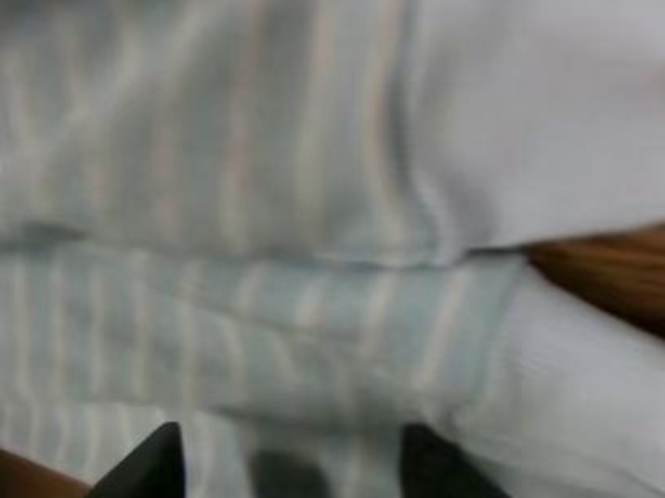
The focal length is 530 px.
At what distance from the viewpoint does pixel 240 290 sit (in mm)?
97

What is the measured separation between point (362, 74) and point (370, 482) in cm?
7.5

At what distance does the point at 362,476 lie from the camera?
0.103 metres

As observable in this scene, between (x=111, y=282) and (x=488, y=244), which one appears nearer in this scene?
(x=488, y=244)

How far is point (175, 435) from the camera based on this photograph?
3.34 inches

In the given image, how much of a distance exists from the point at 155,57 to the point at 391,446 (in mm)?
81

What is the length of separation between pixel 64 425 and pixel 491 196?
4.50 inches

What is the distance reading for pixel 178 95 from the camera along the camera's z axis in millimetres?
89

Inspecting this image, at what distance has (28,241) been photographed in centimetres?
11.1

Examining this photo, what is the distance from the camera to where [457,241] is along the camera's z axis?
0.082 meters

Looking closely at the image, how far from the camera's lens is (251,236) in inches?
3.64

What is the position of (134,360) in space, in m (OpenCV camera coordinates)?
(-0.043, 0.024, 0.111)

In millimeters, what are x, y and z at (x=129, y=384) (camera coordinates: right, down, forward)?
(-45, 30, 114)

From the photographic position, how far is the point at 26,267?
0.115 meters

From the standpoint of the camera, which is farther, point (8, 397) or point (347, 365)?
point (8, 397)

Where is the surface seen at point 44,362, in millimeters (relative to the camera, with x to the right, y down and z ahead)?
(-68, 27, 121)

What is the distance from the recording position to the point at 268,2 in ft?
0.266

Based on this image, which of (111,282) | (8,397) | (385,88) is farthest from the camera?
(8,397)

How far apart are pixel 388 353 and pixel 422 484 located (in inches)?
0.83

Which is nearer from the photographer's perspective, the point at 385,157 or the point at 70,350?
the point at 385,157

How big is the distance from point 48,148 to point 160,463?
6.5cm

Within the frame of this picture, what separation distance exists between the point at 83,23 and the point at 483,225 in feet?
0.257

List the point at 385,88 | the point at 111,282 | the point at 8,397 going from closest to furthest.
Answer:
1. the point at 385,88
2. the point at 111,282
3. the point at 8,397
